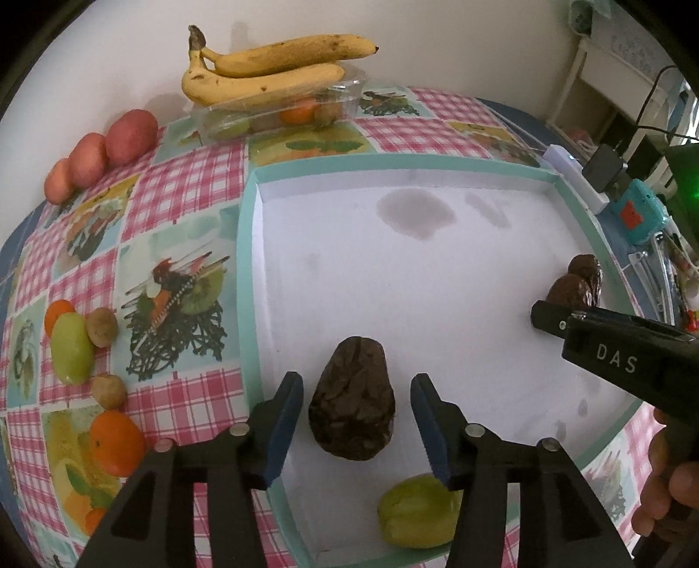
Give me the range from the camera to pixel (281, 254). (in cm) Tell me briefly. Answer: 16.3 cm.
between pixel (261, 336) and pixel (554, 474) which is further from camera
Tell me briefly. Answer: Pixel (261, 336), I'd say.
what is distance of pixel (496, 339) to the camera
(in cm) Tell me briefly. Answer: Around 15.1 cm.
